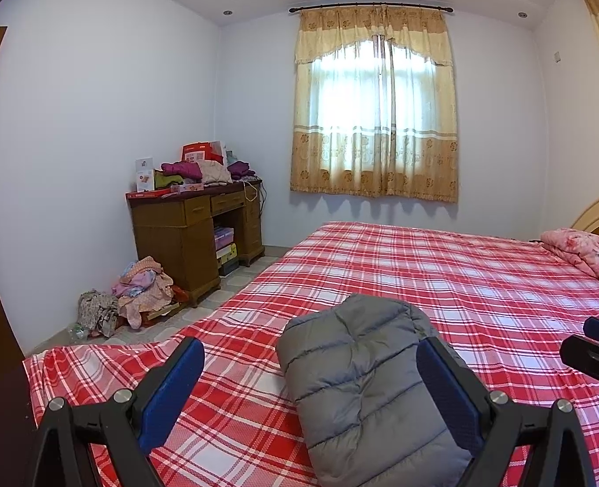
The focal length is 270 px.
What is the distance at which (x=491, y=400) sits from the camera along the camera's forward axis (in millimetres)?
58

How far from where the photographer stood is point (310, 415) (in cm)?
27.9

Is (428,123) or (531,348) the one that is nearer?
(531,348)

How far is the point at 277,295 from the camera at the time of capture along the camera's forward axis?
65.3 centimetres

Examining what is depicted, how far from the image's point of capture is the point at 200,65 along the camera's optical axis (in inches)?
81.89

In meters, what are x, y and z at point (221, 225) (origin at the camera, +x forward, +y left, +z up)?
(2.133, 0.632, 0.146)

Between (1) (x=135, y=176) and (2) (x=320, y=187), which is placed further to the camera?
(2) (x=320, y=187)

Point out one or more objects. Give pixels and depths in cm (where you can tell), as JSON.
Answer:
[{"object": "pink pillow", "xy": [588, 253]}, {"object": "wooden desk", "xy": [196, 231], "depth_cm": 162.2}]

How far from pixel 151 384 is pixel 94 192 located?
179.6 cm

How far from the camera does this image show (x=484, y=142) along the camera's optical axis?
1.794m

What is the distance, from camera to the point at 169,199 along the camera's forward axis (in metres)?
1.483

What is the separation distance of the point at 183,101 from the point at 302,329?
2317 mm

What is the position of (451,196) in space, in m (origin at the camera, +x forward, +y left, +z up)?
(1.972, -1.249, 0.407)

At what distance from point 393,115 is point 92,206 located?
2.303 meters

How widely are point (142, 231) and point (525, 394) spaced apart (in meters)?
1.984

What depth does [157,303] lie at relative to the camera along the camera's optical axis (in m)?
1.437

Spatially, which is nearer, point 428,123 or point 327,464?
point 327,464

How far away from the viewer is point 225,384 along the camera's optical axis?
14.16 inches
